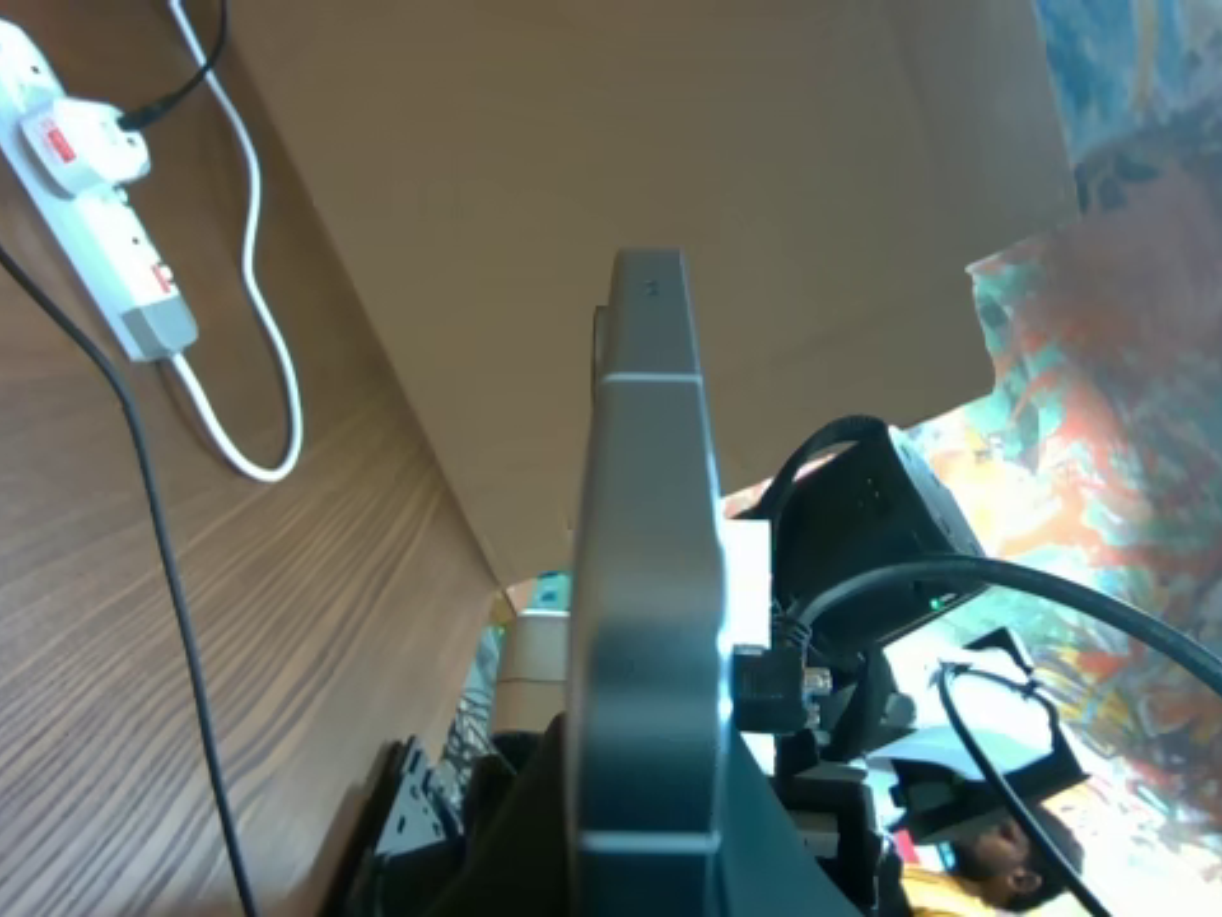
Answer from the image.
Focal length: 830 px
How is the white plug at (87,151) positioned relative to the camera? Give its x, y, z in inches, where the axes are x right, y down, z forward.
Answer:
(-12.3, -6.9, 18.1)
